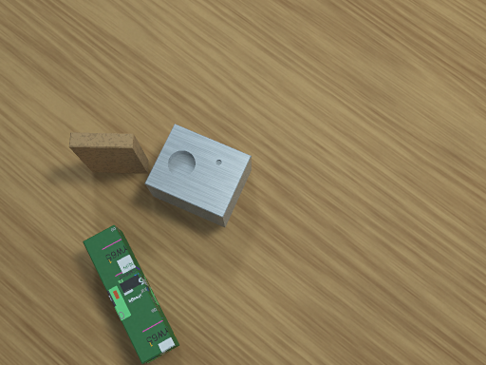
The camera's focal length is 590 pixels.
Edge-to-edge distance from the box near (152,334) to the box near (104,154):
0.048 m
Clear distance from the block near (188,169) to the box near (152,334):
0.037 m
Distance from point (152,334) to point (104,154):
0.133 m
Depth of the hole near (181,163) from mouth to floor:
0.008 m
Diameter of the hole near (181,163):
0.021 m
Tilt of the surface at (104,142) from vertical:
87°
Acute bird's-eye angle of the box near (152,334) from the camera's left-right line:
61°
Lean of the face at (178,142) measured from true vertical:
90°
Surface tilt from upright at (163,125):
90°
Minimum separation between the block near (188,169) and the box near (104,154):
0.012 m
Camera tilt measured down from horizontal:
75°
